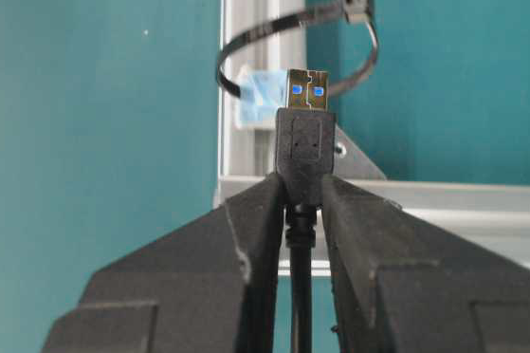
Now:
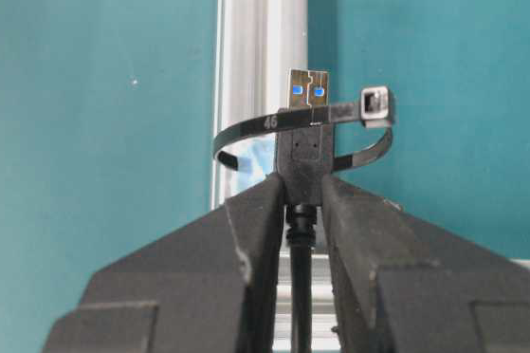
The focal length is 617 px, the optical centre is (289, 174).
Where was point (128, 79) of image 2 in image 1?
[138, 30]
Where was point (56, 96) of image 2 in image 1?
[71, 46]
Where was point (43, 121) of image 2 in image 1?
[59, 69]
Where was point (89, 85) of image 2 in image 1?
[101, 36]
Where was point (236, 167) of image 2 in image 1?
[239, 96]
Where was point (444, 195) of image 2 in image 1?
[443, 137]
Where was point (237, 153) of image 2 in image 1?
[240, 82]
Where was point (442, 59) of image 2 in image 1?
[439, 10]
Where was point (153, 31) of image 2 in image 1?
out of view
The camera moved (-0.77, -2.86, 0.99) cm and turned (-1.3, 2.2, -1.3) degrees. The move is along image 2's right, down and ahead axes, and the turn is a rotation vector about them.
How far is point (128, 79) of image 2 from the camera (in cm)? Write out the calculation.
In image 1: (138, 30)
Lens distortion: small
With the camera's turn undone = (138, 30) rotated by (1.3, -2.2, 1.3) degrees = (115, 10)
Parallax in y = 10 - 79 = -69 px
Pixels from centre = 10 - 174 = -164 px
Depth = (focal length · move down - pixels from centre · move ahead) / parallax = (617 · (-2.86) - (-164) · 0.99) / (-69) = (-1764.62 - (-162.36)) / (-69) = -1602.26 / (-69) = 23.2 cm
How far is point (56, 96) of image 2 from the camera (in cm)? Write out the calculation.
In image 1: (71, 46)
Lens distortion: small
With the camera's turn undone = (71, 46) rotated by (1.3, -2.2, 1.3) degrees = (46, 24)
Parallax in y = 24 - 96 = -72 px
Pixels from centre = 24 - 174 = -150 px
Depth = (focal length · move down - pixels from centre · move ahead) / parallax = (617 · (-2.86) - (-150) · 0.99) / (-72) = (-1764.62 - (-148.5)) / (-72) = -1616.12 / (-72) = 22.4 cm
